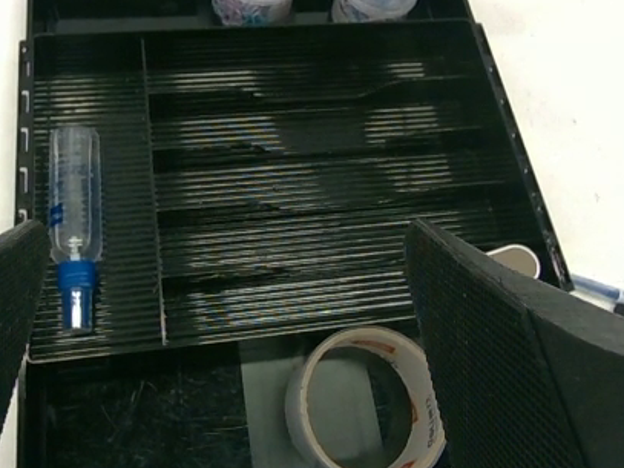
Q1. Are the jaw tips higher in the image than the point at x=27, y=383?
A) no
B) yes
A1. B) yes

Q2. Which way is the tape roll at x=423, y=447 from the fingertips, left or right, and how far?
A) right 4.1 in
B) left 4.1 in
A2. A) right 4.1 in

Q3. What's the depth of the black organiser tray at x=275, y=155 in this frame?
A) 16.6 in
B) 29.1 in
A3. A) 16.6 in

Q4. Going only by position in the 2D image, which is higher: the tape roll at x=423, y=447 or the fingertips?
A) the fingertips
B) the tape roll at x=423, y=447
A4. A) the fingertips

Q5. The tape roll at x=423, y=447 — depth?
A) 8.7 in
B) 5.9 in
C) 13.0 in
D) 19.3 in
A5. C) 13.0 in

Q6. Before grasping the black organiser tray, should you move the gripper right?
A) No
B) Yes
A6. B) Yes

